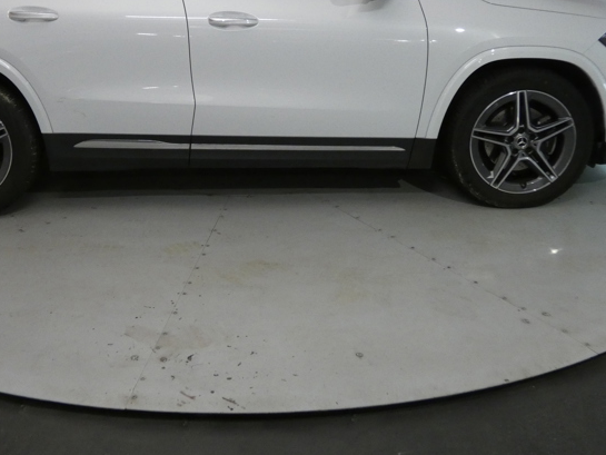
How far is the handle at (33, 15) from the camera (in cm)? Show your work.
Endpoints: (8, 14), (58, 14)
Real size ≈ 23.3 cm
Size in pixels = 58 - 8 = 50 px
Focal length ≈ 770 px
Depth = focal length × real size / size in pixels = 770 × 23.3 / 50 = 358.8 cm
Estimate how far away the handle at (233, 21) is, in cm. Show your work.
Endpoints: (208, 19), (258, 19)
Real size ≈ 23.3 cm
Size in pixels = 258 - 208 = 50 px
Depth = focal length × real size / size in pixels = 770 × 23.3 / 50 = 358.8 cm
